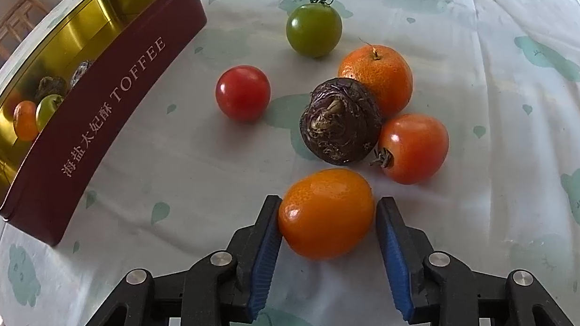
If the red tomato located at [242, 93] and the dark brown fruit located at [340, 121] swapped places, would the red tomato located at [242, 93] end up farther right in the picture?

yes

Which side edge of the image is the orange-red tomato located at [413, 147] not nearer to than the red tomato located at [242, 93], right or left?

left

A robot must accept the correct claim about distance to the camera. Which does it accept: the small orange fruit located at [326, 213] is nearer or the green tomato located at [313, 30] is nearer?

the small orange fruit is nearer

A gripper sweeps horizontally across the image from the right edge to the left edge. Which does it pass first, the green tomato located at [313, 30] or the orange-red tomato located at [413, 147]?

the orange-red tomato

